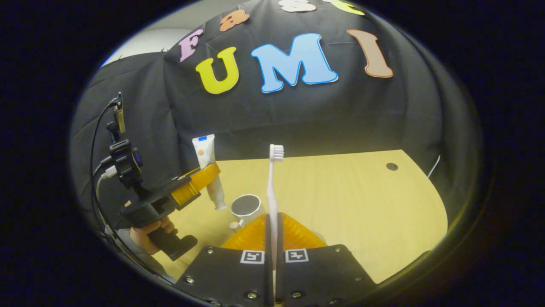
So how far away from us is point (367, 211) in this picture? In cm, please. 29.4 centimeters
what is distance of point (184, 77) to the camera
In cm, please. 67.6 centimeters
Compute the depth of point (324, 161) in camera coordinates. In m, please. 0.601 meters
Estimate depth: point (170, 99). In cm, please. 81.6 centimeters
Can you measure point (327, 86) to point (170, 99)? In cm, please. 116.7 centimeters
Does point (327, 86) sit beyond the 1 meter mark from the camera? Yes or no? no
